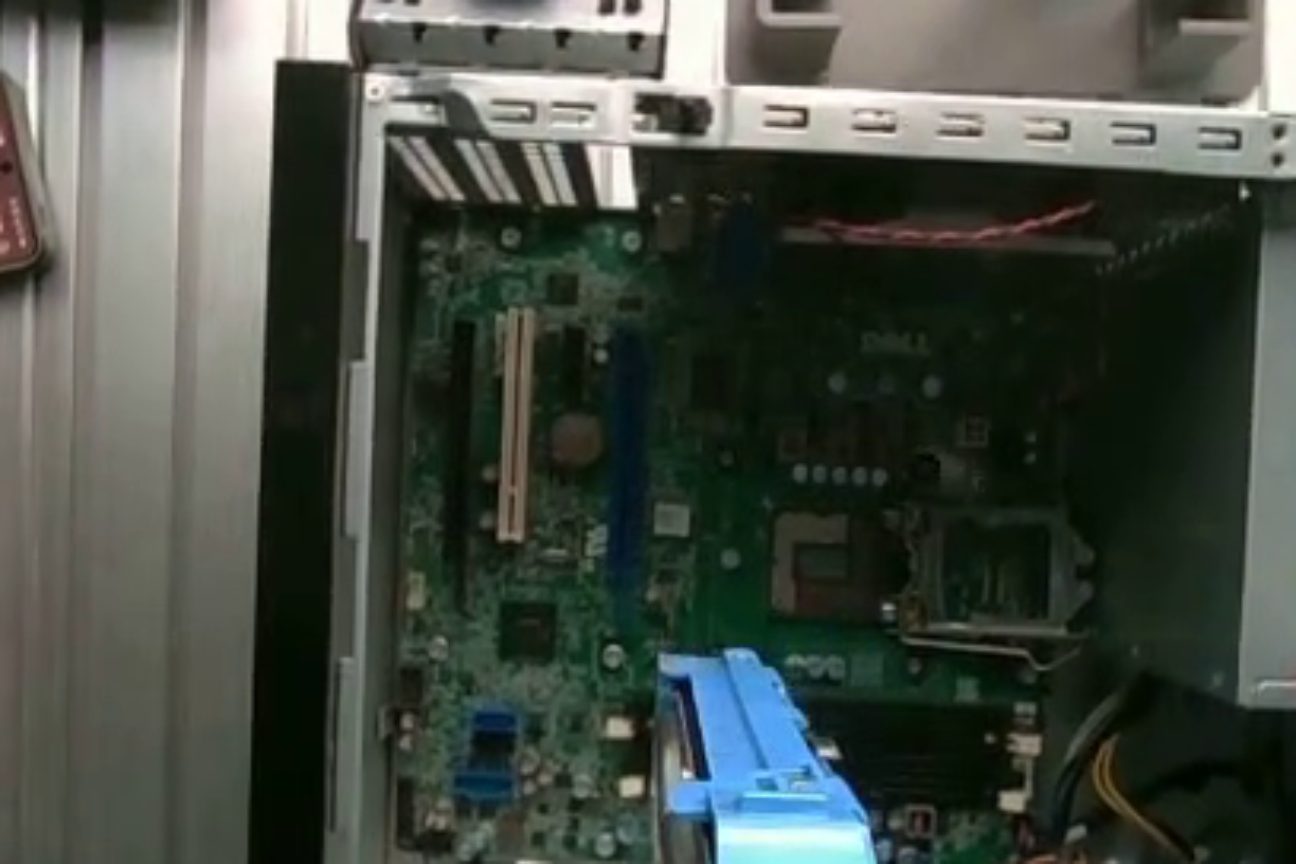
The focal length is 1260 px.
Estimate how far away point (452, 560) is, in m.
0.467
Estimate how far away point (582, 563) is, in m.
0.470
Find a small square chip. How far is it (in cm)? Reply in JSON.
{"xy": [528, 621], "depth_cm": 46.8}
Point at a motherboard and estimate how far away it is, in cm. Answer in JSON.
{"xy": [732, 430], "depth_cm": 46.9}
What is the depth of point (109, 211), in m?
0.483
